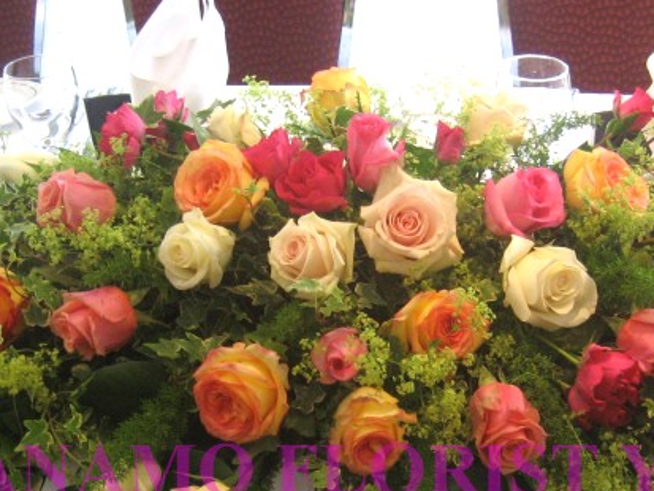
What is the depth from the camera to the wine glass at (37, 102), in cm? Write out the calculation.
Edges: (43, 55), (43, 148)
Real span across the line of sight ~ 10.9 cm
Span in the image = 148 - 55 = 93 px
Focal length ~ 1200 px
Distance from the camera = focal length * real span / span in the image = 1200 * 10.9 / 93 = 140.6 cm
